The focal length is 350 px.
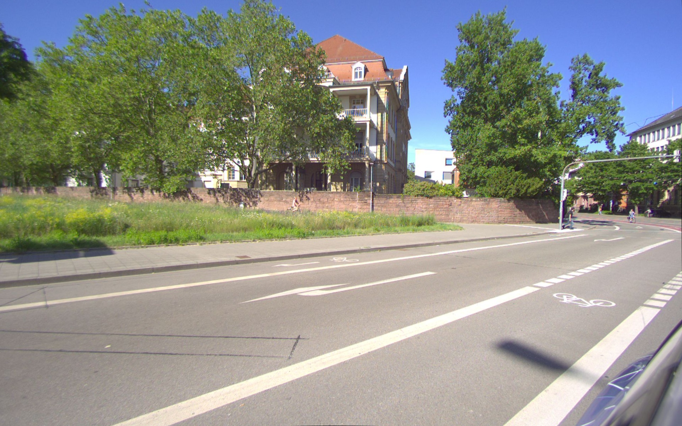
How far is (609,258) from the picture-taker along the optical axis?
11018 mm

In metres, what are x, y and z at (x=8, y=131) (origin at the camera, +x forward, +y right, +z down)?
(38.40, -35.69, -8.15)

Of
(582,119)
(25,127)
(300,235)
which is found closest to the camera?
(300,235)

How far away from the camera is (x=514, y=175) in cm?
3128

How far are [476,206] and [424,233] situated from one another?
1524 centimetres

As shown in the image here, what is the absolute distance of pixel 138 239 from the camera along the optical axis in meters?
10.6

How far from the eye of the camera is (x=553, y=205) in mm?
36298

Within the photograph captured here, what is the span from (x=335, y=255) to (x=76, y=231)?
783cm

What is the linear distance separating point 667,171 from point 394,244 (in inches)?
2716

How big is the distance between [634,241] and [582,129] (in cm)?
1831

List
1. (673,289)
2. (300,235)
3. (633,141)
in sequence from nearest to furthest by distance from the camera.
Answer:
(673,289), (300,235), (633,141)

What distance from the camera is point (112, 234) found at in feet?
37.1

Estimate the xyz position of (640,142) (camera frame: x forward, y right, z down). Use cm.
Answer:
(7379, 6375, -1331)

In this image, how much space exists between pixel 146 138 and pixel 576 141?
1593 inches

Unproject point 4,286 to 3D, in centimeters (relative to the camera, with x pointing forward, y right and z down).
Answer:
(641, -603, 135)

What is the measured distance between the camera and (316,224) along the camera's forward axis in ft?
55.9

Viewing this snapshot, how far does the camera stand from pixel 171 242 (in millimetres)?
11015

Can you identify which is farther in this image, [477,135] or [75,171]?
[75,171]

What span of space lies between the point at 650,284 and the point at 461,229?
1381 centimetres

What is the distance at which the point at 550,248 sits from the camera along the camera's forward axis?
46.0 feet

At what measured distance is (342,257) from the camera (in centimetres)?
1070

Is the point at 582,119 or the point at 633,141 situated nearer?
the point at 582,119

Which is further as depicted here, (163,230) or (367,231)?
(367,231)
